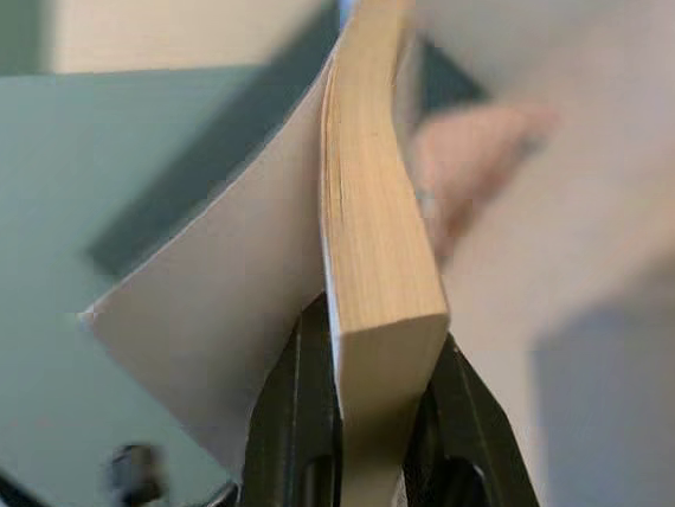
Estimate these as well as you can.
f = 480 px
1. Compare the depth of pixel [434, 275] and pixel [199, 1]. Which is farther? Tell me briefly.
Looks like pixel [199, 1].
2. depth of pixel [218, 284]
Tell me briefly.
About 8.4 centimetres from the camera.
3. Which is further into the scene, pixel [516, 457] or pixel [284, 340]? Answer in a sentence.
Pixel [284, 340] lies farther out.
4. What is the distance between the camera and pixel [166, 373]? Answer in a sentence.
It's 8.6 centimetres away.
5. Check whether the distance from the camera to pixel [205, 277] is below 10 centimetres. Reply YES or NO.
YES
